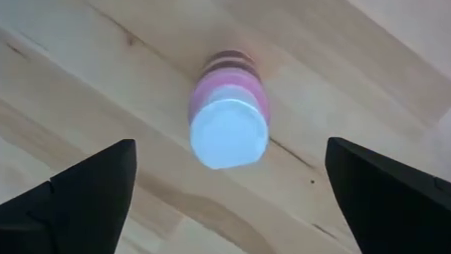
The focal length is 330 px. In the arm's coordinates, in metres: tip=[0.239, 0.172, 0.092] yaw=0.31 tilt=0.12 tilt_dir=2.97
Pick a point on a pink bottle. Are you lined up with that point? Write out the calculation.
Pink bottle: at (230, 117)
Spot straight below the gripper: (239, 156)
Gap right in the picture ≈ -0.004 m
Gap up in the picture ≈ 0.013 m
Picture right, in the arm's axes = (cos(yaw), sin(yaw)) = (cos(0.31), sin(0.31)) = (0.952, 0.305)
Picture up, in the arm's axes = (-sin(yaw), cos(yaw)) = (-0.305, 0.952)
Move = gap right * picture right + gap up * picture up = -0.004 * (0.952, 0.305) + 0.013 * (-0.305, 0.952) = (-0.008, 0.011) m
Goal = tip + move = (0.239, 0.172) + (-0.008, 0.011) = (0.231, 0.183) m
Length of the move = sqrt((-0.008)^2 + 0.011^2) = 0.014 m
Lined up (within 0.02 m)? 0.014 < 0.02, so yes
